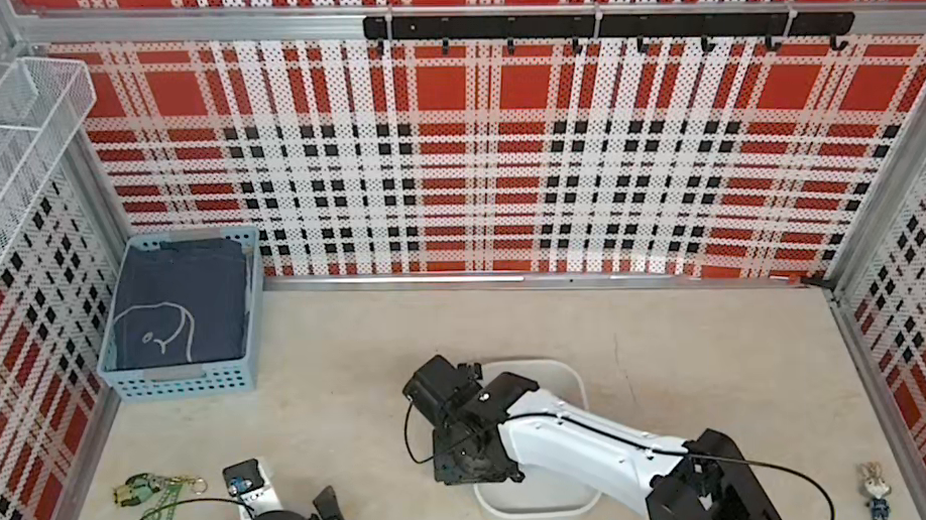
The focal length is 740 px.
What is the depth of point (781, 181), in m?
1.145
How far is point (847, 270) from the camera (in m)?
1.224
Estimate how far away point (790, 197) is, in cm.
116.8
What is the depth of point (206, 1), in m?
0.910
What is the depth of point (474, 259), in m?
1.281
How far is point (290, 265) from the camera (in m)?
1.271
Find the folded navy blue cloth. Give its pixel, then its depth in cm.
(179, 304), 109.6 cm
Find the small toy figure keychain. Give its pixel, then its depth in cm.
(874, 487), 96.4 cm
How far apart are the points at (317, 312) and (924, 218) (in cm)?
92.1
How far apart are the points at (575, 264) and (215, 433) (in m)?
0.647
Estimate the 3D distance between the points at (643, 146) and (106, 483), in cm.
89.6
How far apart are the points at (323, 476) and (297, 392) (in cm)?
16.4
